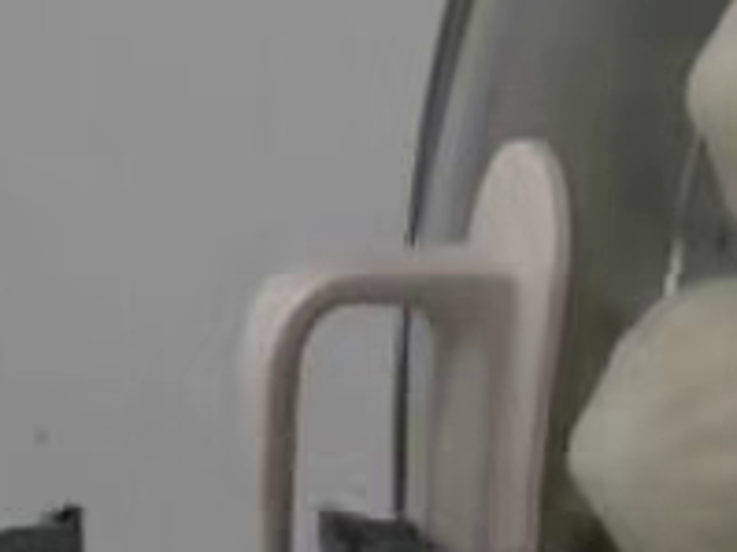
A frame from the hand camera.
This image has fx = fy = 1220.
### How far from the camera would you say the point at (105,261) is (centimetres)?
About 48.3 centimetres.

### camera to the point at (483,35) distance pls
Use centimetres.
About 29.8 centimetres.

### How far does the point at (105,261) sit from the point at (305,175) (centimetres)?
About 8.8 centimetres.

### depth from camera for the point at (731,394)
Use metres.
About 0.262 metres.

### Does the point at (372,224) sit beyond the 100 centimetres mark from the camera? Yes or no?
No.

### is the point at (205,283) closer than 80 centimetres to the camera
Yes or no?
Yes.

